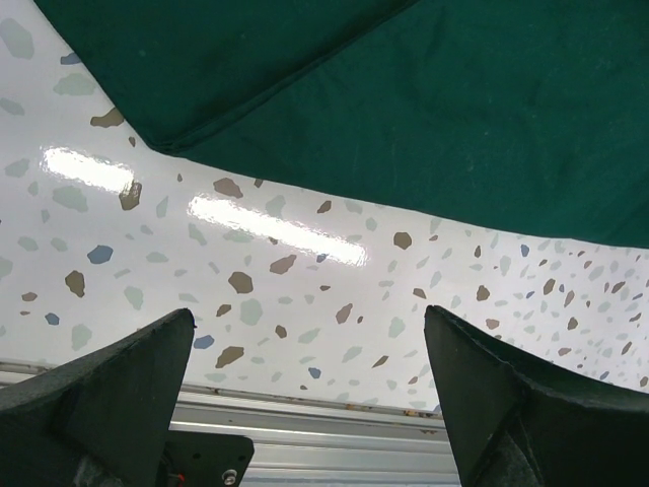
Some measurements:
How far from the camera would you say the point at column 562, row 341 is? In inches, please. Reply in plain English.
The distance between the lens and the point at column 562, row 341 is 18.1 inches.
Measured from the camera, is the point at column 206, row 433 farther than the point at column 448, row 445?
No
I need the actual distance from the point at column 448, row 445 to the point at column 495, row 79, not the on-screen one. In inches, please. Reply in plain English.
The point at column 448, row 445 and the point at column 495, row 79 are 15.6 inches apart.
